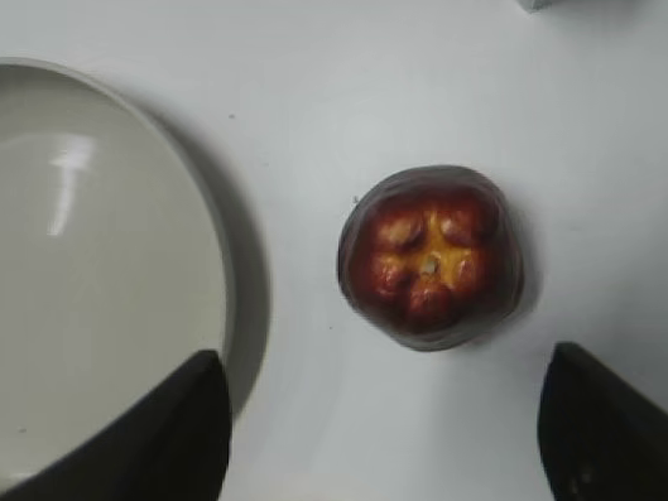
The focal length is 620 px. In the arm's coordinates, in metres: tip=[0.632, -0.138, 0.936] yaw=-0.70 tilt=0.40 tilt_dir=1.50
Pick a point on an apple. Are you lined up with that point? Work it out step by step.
Apple: pixel (428, 256)
Spot straight below the gripper: (440, 324)
Offset right in the image: about -0.004 m
Offset up in the image: about 0.020 m
Image right, in the arm's axes = (cos(yaw), sin(yaw)) = (cos(-0.70), sin(-0.70)) = (0.765, -0.644)
Image up, in the arm's axes = (-sin(yaw), cos(yaw)) = (0.644, 0.765)
Move = offset right * image right + offset up * image up = -0.004 * (0.765, -0.644) + 0.020 * (0.644, 0.765) = (0.010, 0.018) m
New position = tip + move = (0.632, -0.138) + (0.010, 0.018) = (0.642, -0.120) m
Distance to move = sqrt(0.010^2 + 0.018^2) = 0.021 m
Lined up (within 0.02 m)? 0.021 >= 0.02, so no
